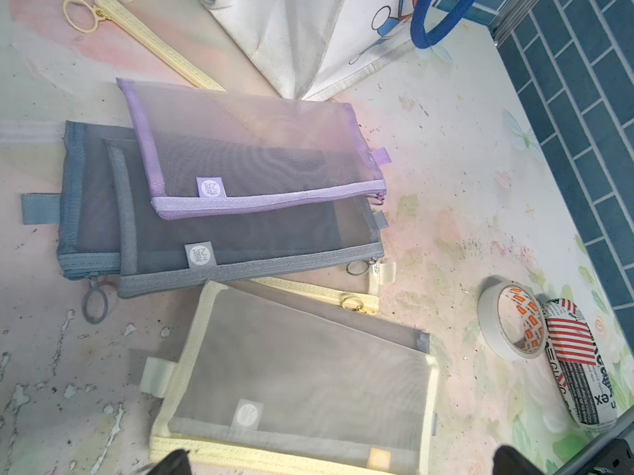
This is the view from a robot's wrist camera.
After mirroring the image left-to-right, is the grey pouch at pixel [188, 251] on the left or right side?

right

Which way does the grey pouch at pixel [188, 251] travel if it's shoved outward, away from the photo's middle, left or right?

left

